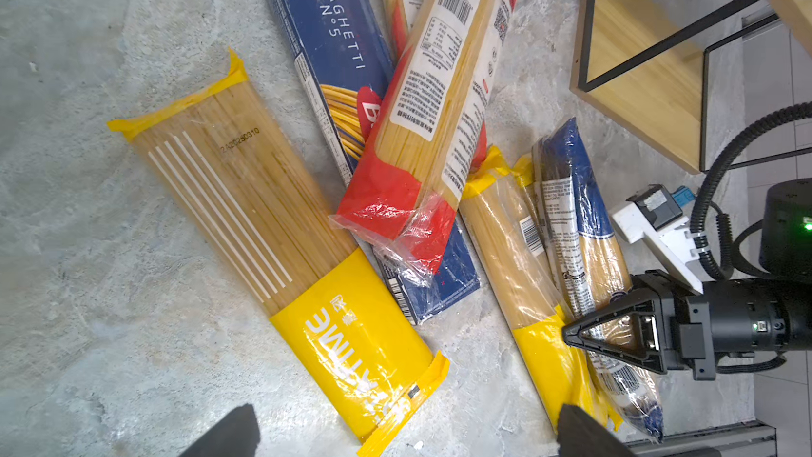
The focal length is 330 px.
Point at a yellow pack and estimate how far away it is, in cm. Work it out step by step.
Position in the image: (360, 343)
Opposite edges: (179, 100), (415, 410)
Size in the image = √((415 - 179)² + (410 - 100)²) = 390 px
Physical size ≈ 25.2 cm
Distance from the camera = focal length · physical size / size in the image = 330 · 25.2 / 390 = 21.3 cm
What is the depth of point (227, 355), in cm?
21.9
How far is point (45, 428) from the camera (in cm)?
17.9
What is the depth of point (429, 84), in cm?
24.2
